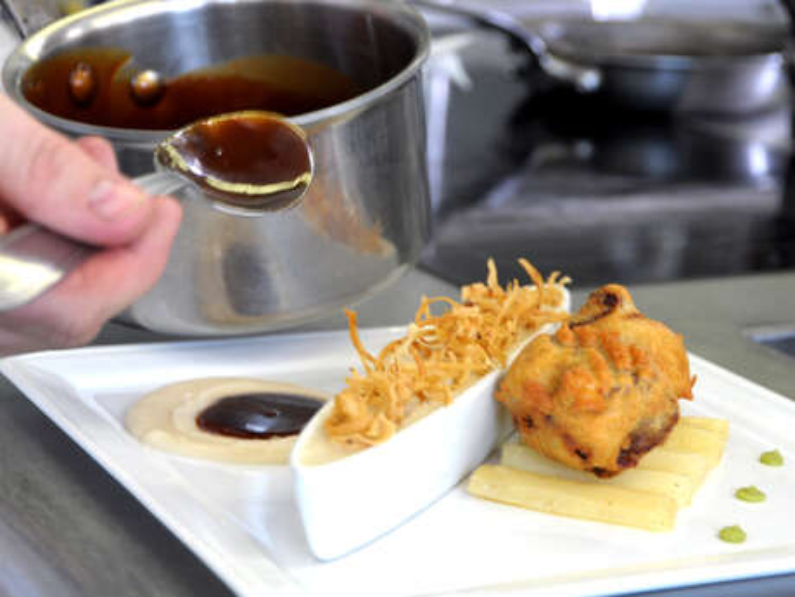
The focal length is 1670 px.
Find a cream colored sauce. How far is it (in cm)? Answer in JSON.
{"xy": [196, 442], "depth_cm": 62.3}
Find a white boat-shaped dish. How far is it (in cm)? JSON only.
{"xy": [398, 466], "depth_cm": 57.0}
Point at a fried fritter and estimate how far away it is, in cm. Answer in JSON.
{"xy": [598, 386], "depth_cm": 59.0}
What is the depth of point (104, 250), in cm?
53.5
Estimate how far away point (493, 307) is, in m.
0.643
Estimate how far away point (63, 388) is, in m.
0.665
